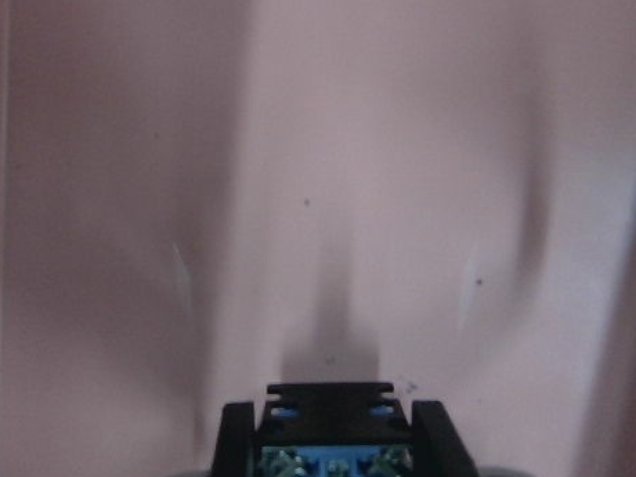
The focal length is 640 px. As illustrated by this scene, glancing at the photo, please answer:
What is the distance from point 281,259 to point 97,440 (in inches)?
2.69

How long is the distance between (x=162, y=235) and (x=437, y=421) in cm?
7.8

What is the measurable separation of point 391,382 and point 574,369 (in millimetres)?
47

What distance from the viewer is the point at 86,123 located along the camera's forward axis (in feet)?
0.48

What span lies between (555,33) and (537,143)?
25 millimetres

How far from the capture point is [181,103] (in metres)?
0.15

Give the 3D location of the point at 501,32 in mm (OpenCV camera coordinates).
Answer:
(42, -48, 149)

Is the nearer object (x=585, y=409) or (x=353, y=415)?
(x=353, y=415)

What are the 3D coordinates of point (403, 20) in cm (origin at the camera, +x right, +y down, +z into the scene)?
(2.0, -5.1, 14.8)

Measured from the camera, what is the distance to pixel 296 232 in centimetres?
15.8

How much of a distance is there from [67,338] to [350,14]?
0.345 ft

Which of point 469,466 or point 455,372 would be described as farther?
point 455,372

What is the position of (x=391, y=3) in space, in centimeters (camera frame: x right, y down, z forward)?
(1.7, -5.4, 14.7)

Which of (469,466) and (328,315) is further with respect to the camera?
(328,315)

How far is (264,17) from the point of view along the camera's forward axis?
14.5cm

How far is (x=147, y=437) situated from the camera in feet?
0.55

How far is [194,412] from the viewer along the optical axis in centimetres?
16.8

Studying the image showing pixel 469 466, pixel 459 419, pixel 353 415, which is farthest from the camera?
pixel 459 419

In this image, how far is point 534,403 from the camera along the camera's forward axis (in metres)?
0.17

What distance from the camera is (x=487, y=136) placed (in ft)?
0.51

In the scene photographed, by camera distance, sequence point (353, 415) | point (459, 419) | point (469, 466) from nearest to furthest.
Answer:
point (469, 466), point (353, 415), point (459, 419)

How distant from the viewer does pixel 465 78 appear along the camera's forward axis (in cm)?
15.1
